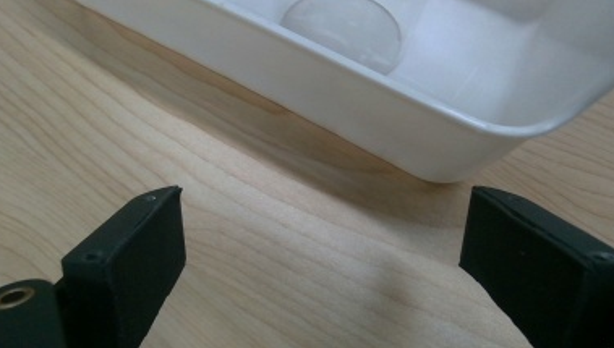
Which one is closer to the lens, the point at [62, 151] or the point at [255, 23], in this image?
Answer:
The point at [255, 23] sits closer.
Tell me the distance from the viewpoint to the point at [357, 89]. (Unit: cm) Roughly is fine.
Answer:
Approximately 11 cm.
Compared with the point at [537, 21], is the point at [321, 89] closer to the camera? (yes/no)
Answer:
yes
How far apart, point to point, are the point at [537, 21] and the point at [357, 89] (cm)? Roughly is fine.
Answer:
The distance is about 13 cm.
